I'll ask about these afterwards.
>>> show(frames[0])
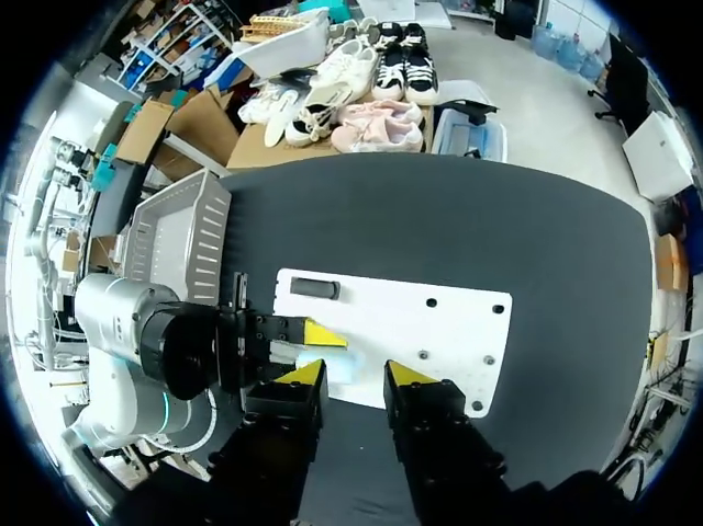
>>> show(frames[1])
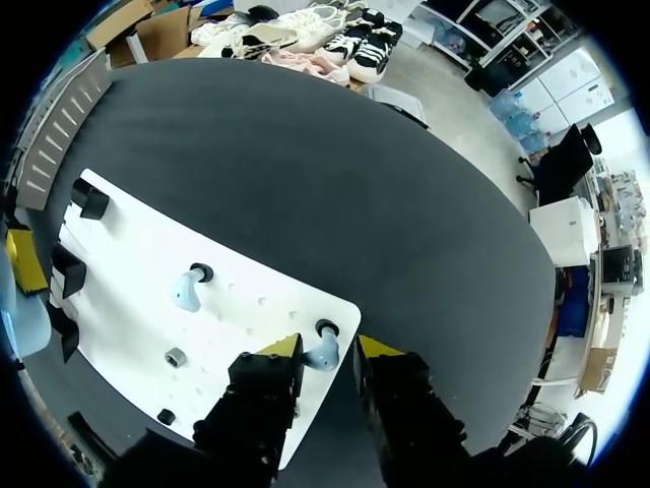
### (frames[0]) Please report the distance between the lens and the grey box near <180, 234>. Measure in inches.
15.6

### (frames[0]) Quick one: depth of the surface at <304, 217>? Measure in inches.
12.3

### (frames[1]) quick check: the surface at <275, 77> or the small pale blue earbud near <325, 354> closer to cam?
small pale blue earbud near <325, 354>

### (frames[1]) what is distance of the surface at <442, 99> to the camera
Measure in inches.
50.1

